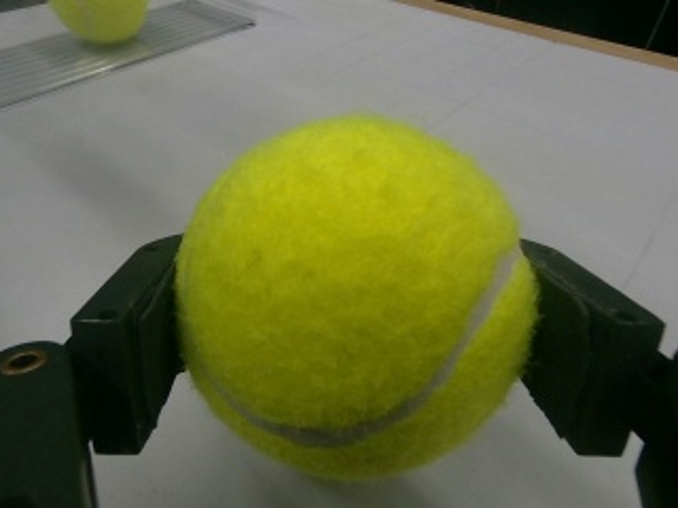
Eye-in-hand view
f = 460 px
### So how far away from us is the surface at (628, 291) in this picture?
About 7.3 in

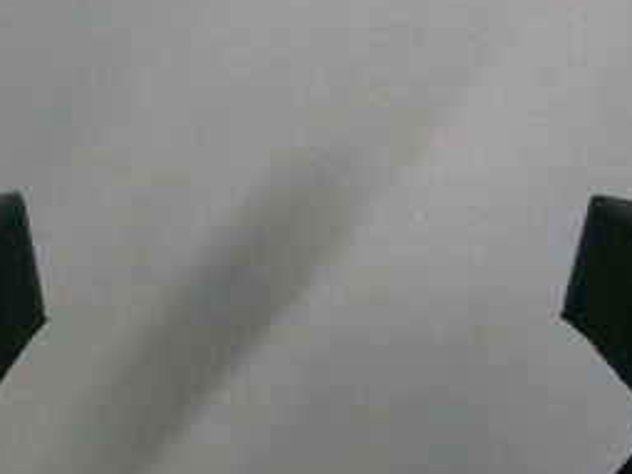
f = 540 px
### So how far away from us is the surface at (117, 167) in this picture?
About 5.9 in

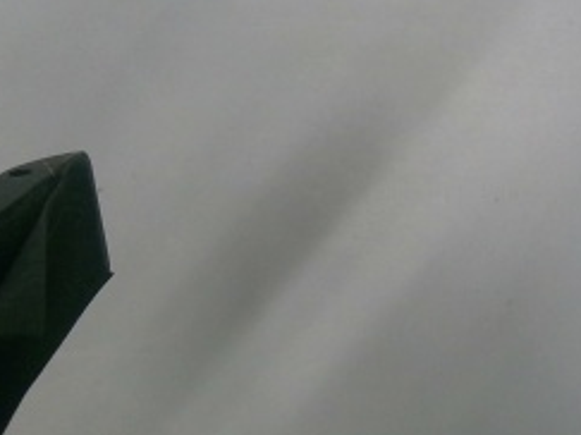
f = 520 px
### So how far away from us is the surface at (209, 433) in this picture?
About 7.6 in

